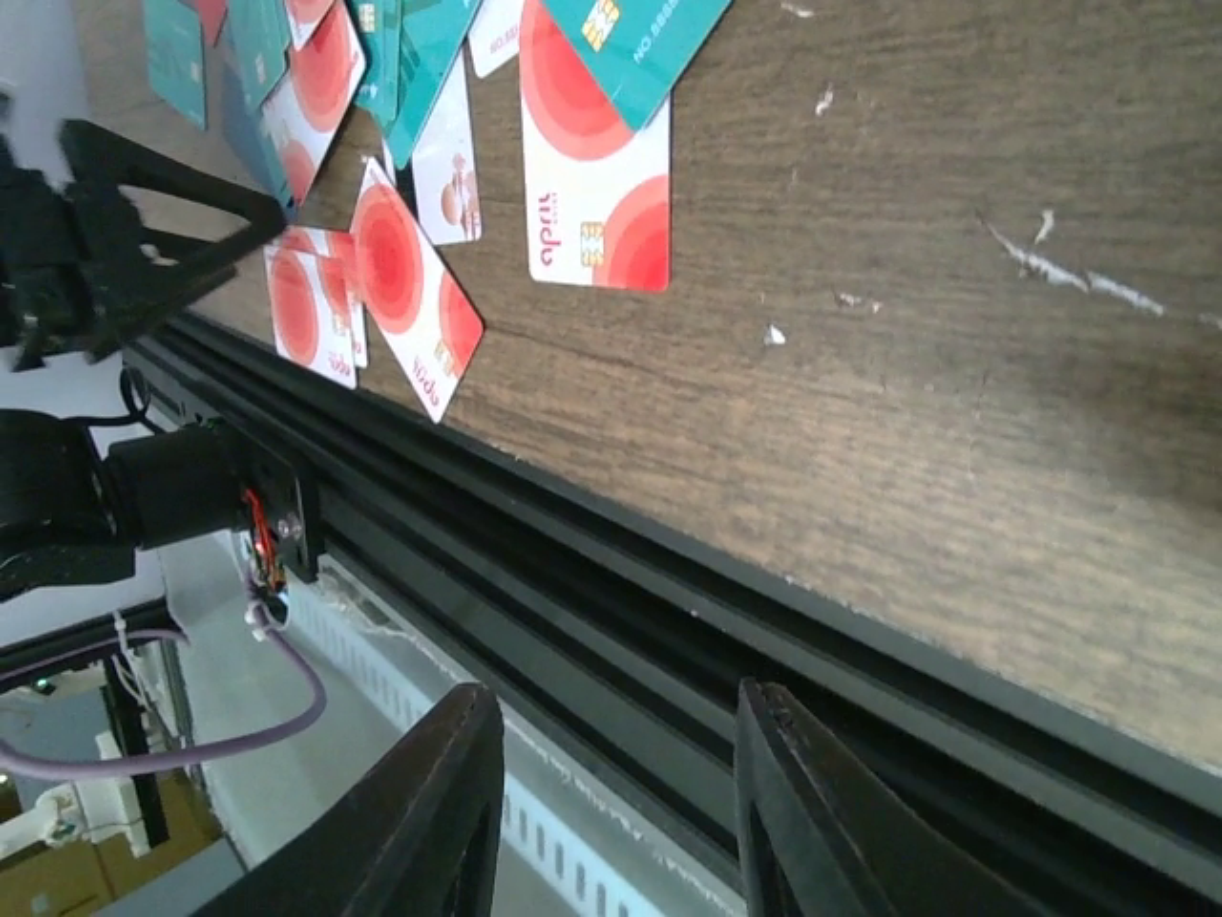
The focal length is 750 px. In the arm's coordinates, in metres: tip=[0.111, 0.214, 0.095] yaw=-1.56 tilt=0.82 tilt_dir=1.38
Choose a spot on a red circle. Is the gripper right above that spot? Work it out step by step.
Red circle: at (575, 115)
Where the gripper would land: (924, 545)
Error right in the image ≈ -0.100 m
Error up in the image ≈ 0.089 m
Image right, in the arm's axes = (cos(yaw), sin(yaw)) = (cos(-1.56), sin(-1.56)) = (0.011, -1.000)
Image up, in the arm's axes = (-sin(yaw), cos(yaw)) = (1.000, 0.011)
Move = error right × image right + error up × image up = -0.100 × (0.011, -1.000) + 0.089 × (1.000, 0.011) = (0.088, 0.101) m
Target = tip + move = (0.111, 0.214) + (0.088, 0.101) = (0.199, 0.315) m
Length of the move = √(0.088² + 0.101²) = 0.134 m
Lined up (within 0.02 m)? 0.134 ≥ 0.02, so no
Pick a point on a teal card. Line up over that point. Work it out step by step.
Teal card: at (634, 46)
Where the gripper would land: (924, 545)
Error right in the image ≈ -0.078 m
Error up in the image ≈ 0.102 m
Image right, in the arm's axes = (cos(yaw), sin(yaw)) = (cos(-1.56), sin(-1.56)) = (0.011, -1.000)
Image up, in the arm's axes = (-sin(yaw), cos(yaw)) = (1.000, 0.011)
Move = error right × image right + error up × image up = -0.078 × (0.011, -1.000) + 0.102 × (1.000, 0.011) = (0.101, 0.079) m
Target = tip + move = (0.111, 0.214) + (0.101, 0.079) = (0.212, 0.293) m
Length of the move = √(0.101² + 0.079²) = 0.128 m
Lined up before the move (within 0.02 m)? 0.128 ≥ 0.02, so no
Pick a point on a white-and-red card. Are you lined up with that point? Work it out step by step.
White-and-red card: at (596, 176)
Where the gripper would land: (924, 545)
Error right in the image ≈ -0.093 m
Error up in the image ≈ 0.074 m
Image right, in the arm's axes = (cos(yaw), sin(yaw)) = (cos(-1.56), sin(-1.56)) = (0.011, -1.000)
Image up, in the arm's axes = (-sin(yaw), cos(yaw)) = (1.000, 0.011)
Move = error right × image right + error up × image up = -0.093 × (0.011, -1.000) + 0.074 × (1.000, 0.011) = (0.073, 0.094) m
Target = tip + move = (0.111, 0.214) + (0.073, 0.094) = (0.184, 0.308) m
Length of the move = √(0.073² + 0.094²) = 0.119 m
Lined up (within 0.02 m)? 0.119 ≥ 0.02, so no
